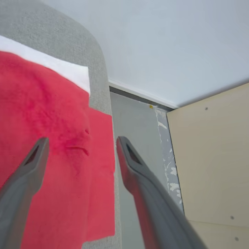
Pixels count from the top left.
Comparing how far the grey floor at 139,121 and pixel 246,19 are from the camera, the farther is the grey floor at 139,121.
From the camera's viewpoint, the farther of pixel 158,23 and pixel 76,59 is pixel 158,23.
The 3D distance between pixel 164,216 and the grey floor at 139,121 comes to 78 cm.
In camera coordinates, pixel 171,109 has a depth of 102 cm.
Weighing pixel 91,8 against pixel 164,216 for camera distance, the nearer is pixel 164,216.
The photo places pixel 194,169 at a depth of 88 cm.
